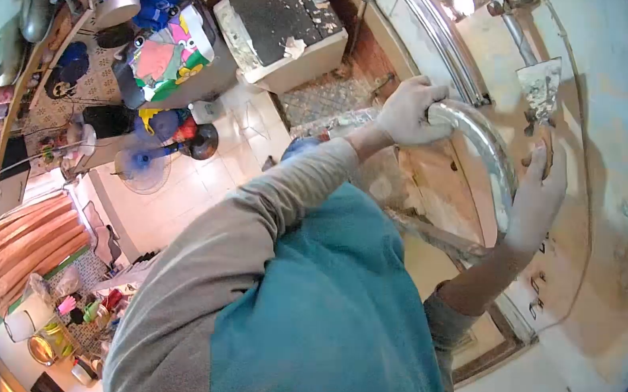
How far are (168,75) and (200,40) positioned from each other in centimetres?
25.3

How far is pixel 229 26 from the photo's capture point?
979mm

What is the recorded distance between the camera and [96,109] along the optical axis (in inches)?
44.53

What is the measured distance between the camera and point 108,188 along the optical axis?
1977 mm

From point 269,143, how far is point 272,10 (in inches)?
43.58

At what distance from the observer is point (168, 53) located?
3.149ft

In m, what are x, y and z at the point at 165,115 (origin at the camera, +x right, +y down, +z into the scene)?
(-1.115, -0.598, 1.518)

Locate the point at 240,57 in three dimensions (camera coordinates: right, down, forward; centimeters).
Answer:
(-36.1, -68.7, 103.5)

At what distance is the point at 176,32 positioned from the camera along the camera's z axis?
919mm

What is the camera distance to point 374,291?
0.877 feet

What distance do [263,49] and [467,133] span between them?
1.088 metres

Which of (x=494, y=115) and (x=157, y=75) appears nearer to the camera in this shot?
(x=494, y=115)

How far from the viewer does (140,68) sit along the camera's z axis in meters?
0.984

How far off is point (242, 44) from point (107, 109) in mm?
1150

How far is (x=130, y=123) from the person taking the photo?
54.14 inches

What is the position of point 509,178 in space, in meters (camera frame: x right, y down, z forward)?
(0.211, -0.016, 0.202)

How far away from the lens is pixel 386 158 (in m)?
0.701

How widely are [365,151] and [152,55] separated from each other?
132.7 centimetres

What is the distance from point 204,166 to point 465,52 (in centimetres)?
217.3
